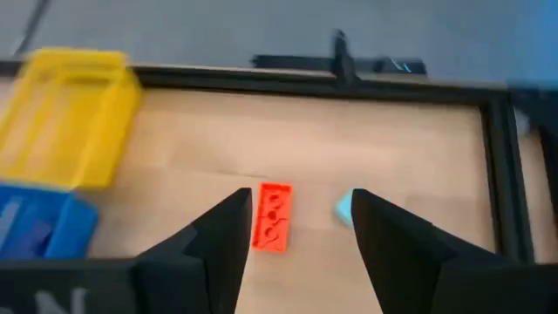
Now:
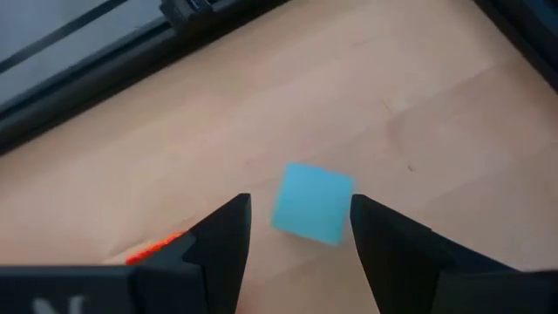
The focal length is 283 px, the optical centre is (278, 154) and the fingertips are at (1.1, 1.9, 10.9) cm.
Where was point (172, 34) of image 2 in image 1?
[333, 88]
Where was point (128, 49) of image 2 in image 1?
[307, 82]
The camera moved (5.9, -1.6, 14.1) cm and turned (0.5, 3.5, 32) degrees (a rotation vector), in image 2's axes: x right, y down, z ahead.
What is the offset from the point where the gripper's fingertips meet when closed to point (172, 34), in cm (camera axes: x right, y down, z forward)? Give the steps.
Match in image 1: (333, 88)
Lens distortion: small
With the camera's turn undone = (333, 88) rotated by (-0.5, -3.5, -32) degrees = (274, 77)
Disparity in x = 274 - 172 = 102 px
Pixels from centre = 274 - 278 = -4 px
Depth = (focal length * move right - pixels from centre * move ahead) / disparity = (283 * 5.9 - (-4) * 14.1) / 102 = (1669.7 - (-56.4)) / 102 = 1726.1 / 102 = 16.9 cm
Right of the camera = (x - centre x) * depth / focal length = (172 - 278) * 16.9 / 283 = -6.3 cm
Down from the camera = (y - centre y) * depth / focal length = (34 - 154) * 16.9 / 283 = -7.2 cm
From the fingertips = (right, down, depth) - fingertips = (-6.3, -7.2, 16.9) - (1.1, 1.9, 10.9) = (-7.4, -9.1, 6.0) cm
Between the fingers? no
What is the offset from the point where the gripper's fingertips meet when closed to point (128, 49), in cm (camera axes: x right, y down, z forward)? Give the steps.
Match in image 1: (307, 82)
Lens distortion: small
With the camera's turn undone = (307, 82) rotated by (-0.5, -3.5, -32) degrees = (249, 85)
Disparity in x = 249 - 128 = 121 px
Pixels from centre = 249 - 278 = -29 px
Depth = (focal length * move right - pixels from centre * move ahead) / disparity = (283 * 5.9 - (-29) * 14.1) / 121 = (1669.7 - (-408.9)) / 121 = 2078.6 / 121 = 17.2 cm
Right of the camera = (x - centre x) * depth / focal length = (128 - 278) * 17.2 / 283 = -9.1 cm
Down from the camera = (y - centre y) * depth / focal length = (49 - 154) * 17.2 / 283 = -6.4 cm
From the fingertips = (right, down, depth) - fingertips = (-9.1, -6.4, 17.2) - (1.1, 1.9, 10.9) = (-10.2, -8.3, 6.3) cm
Between the fingers? no
